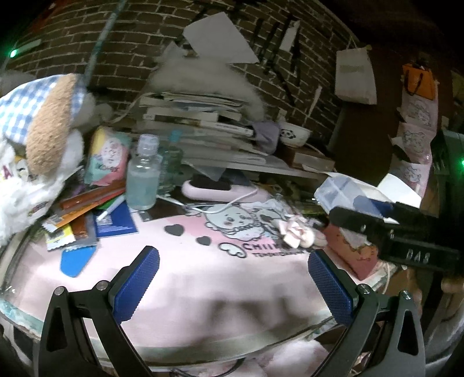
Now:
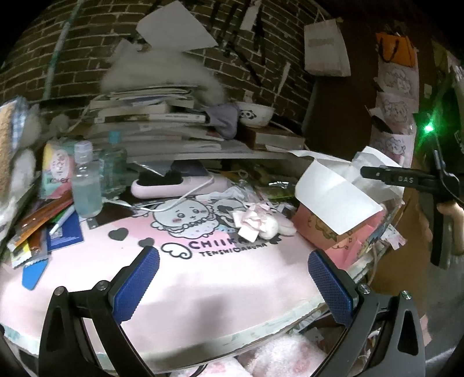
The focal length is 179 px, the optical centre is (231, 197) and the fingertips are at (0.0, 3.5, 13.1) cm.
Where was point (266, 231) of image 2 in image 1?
[306, 240]
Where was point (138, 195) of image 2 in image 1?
[189, 196]
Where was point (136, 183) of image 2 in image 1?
[188, 184]
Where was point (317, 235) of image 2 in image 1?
[343, 248]
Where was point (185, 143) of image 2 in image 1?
[234, 153]
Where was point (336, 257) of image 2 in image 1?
[359, 268]
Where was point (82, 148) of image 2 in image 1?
[148, 141]
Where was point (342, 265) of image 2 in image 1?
[361, 276]
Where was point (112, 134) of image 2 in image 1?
[173, 133]
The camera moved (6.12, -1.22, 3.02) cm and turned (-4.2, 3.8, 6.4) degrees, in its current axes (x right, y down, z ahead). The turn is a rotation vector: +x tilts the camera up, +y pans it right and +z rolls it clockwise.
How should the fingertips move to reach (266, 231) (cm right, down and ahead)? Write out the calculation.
Match in image 1: (306, 240)
Lens distortion: too large to triangulate
Depth by eye ~ 26.1 cm
Right of the camera = (x - centre x) * depth / focal length = (266 - 231) * 26.1 / 179 = 5.1 cm
Down from the camera = (y - centre y) * depth / focal length = (231 - 197) * 26.1 / 179 = 5.0 cm
From the fingertips = (right, down, depth) - fingertips = (5.1, 5.0, 26.1) - (0.0, 3.5, 13.1) = (5.1, 1.5, 13.0) cm
Is that point where the fingertips would close? no
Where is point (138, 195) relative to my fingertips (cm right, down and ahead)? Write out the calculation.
Match in image 1: (189, 196)
Lens distortion: too large to triangulate
Depth by eye ~ 26.8 cm
Right of the camera ~ -15.5 cm
Down from the camera ~ -0.3 cm
From the fingertips = (right, down, depth) - fingertips = (-15.5, -0.3, 26.8) - (0.0, 3.5, 13.1) = (-15.5, -3.8, 13.7) cm
Is that point where the fingertips would close? no
